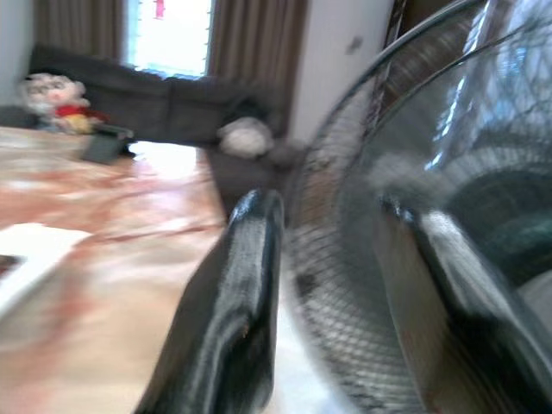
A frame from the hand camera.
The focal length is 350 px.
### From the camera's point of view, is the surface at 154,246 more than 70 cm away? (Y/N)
N

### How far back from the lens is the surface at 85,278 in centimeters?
The camera is 30.8 cm from the surface at 85,278.

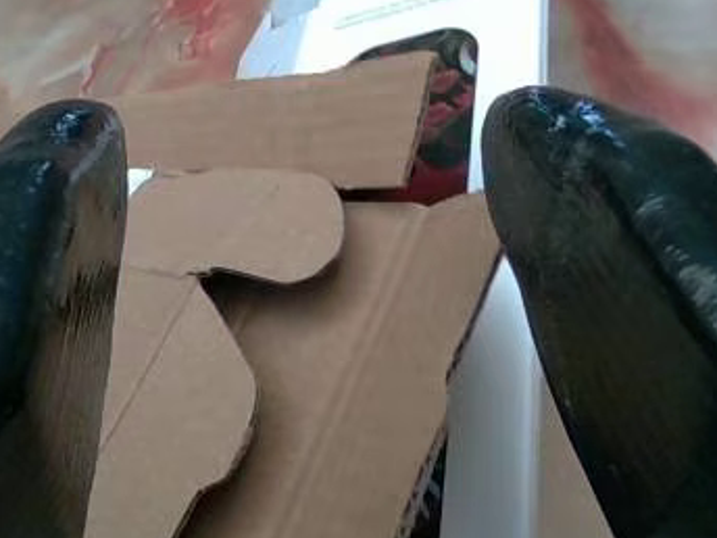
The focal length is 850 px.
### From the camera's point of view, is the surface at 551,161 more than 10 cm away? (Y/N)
N

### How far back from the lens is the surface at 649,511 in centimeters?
The camera is 7.6 cm from the surface at 649,511.

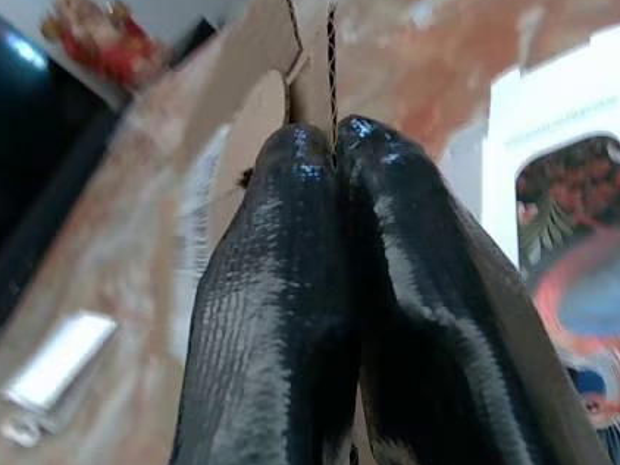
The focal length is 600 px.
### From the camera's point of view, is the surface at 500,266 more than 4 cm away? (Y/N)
Y

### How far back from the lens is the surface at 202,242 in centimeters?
The camera is 13.9 cm from the surface at 202,242.

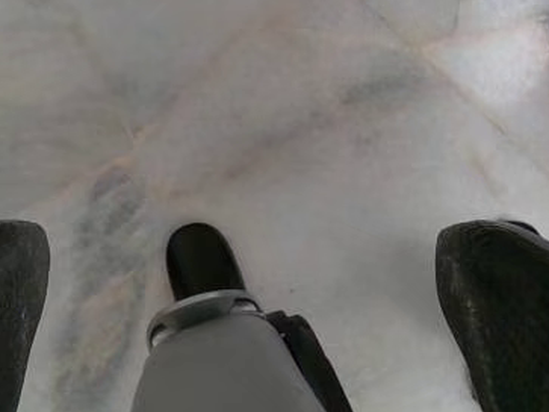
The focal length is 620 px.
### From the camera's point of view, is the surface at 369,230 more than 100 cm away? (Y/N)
N

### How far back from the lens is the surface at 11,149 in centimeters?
The camera is 62.8 cm from the surface at 11,149.

